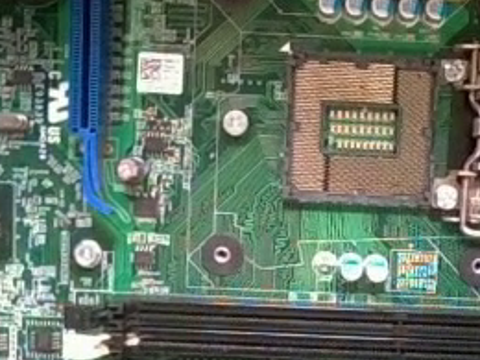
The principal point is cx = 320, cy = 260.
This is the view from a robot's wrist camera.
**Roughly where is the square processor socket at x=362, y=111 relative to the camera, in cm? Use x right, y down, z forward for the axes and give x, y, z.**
(1.2, -4.2, 20.8)

